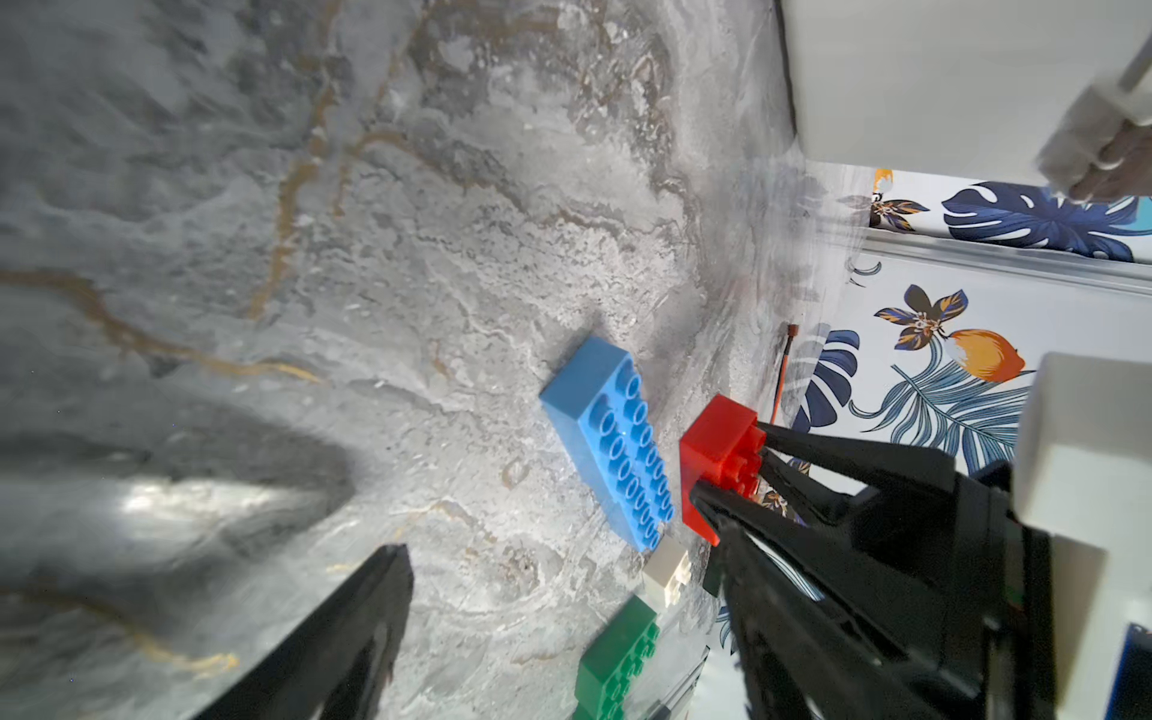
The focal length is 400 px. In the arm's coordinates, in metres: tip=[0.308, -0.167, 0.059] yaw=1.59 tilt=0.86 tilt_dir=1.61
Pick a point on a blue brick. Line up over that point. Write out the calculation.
Blue brick: at (597, 411)
Where the gripper would land: (451, 471)
Gap right in the image: about 0.046 m
Gap up in the image: about 0.006 m
Image right, in the arm's axes = (cos(yaw), sin(yaw)) = (cos(1.59), sin(1.59)) = (-0.019, 1.000)
Image up, in the arm's axes = (-sin(yaw), cos(yaw)) = (-1.000, -0.019)
Move = gap right * image right + gap up * image up = 0.046 * (-0.019, 1.000) + 0.006 * (-1.000, -0.019) = (-0.007, 0.046) m
Goal = tip + move = (0.308, -0.167) + (-0.007, 0.046) = (0.301, -0.121) m
Distance to move = sqrt((-0.007)^2 + 0.046^2) = 0.047 m
Lined up before moving (within 0.02 m)? 0.047 >= 0.02, so no
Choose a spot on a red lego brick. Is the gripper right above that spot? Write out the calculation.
Red lego brick: at (722, 443)
Where the gripper would land: (451, 471)
Gap right in the image: about 0.120 m
Gap up in the image: about -0.042 m (measured parallel to the ground, though from here the point appears above the landing spot)
Image right, in the arm's axes = (cos(yaw), sin(yaw)) = (cos(1.59), sin(1.59)) = (-0.019, 1.000)
Image up, in the arm's axes = (-sin(yaw), cos(yaw)) = (-1.000, -0.019)
Move = gap right * image right + gap up * image up = 0.120 * (-0.019, 1.000) + (-0.042) * (-1.000, -0.019) = (0.040, 0.121) m
Goal = tip + move = (0.308, -0.167) + (0.040, 0.121) = (0.348, -0.046) m
Distance to move = sqrt(0.040^2 + 0.121^2) = 0.127 m
Lined up (within 0.02 m)? 0.127 >= 0.02, so no
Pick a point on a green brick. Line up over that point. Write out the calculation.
Green brick: at (621, 648)
Where the gripper would land: (451, 471)
Gap right in the image: about 0.089 m
Gap up in the image: about -0.193 m
Image right, in the arm's axes = (cos(yaw), sin(yaw)) = (cos(1.59), sin(1.59)) = (-0.019, 1.000)
Image up, in the arm's axes = (-sin(yaw), cos(yaw)) = (-1.000, -0.019)
Move = gap right * image right + gap up * image up = 0.089 * (-0.019, 1.000) + (-0.193) * (-1.000, -0.019) = (0.191, 0.093) m
Goal = tip + move = (0.308, -0.167) + (0.191, 0.093) = (0.499, -0.074) m
Distance to move = sqrt(0.191^2 + 0.093^2) = 0.212 m
Lined up before moving (within 0.02 m)? 0.212 >= 0.02, so no
